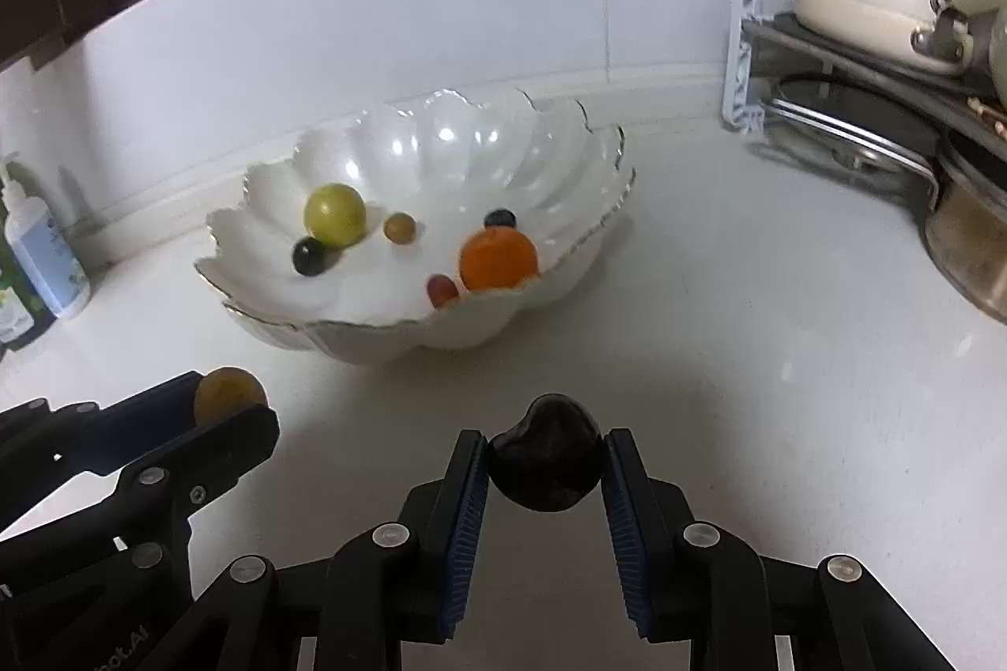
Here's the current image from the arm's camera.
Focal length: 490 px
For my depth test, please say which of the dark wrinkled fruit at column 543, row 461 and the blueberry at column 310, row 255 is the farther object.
The blueberry.
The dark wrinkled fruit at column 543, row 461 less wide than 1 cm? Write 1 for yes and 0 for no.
0
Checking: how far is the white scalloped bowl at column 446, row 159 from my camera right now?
38.7 cm.
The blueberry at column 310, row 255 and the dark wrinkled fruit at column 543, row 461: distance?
25.9 cm.
